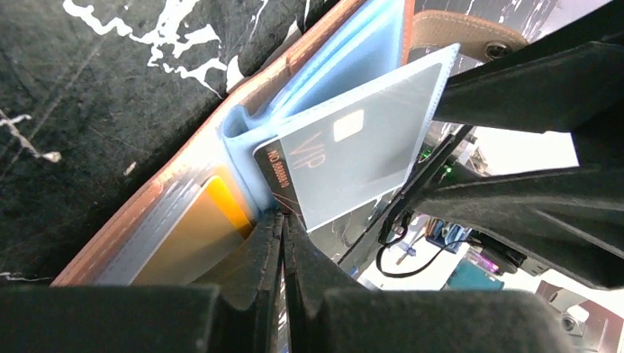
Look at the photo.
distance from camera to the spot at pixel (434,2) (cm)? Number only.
16.8
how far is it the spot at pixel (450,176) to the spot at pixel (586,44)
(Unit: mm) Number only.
328
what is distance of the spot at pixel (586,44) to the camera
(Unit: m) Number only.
0.134
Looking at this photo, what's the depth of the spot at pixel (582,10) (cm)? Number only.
53.1
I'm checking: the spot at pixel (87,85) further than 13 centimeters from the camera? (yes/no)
No
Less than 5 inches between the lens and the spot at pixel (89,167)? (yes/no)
Yes
